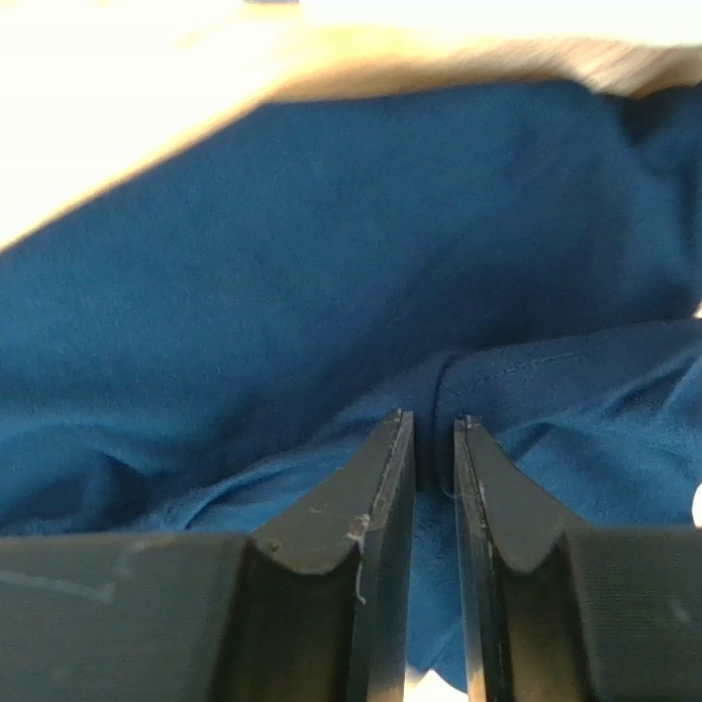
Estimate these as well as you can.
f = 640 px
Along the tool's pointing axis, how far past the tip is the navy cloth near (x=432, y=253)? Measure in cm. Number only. 8.0
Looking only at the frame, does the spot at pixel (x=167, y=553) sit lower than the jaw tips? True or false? true
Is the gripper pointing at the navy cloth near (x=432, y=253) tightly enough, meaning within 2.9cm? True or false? true
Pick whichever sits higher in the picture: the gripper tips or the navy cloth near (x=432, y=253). the navy cloth near (x=432, y=253)
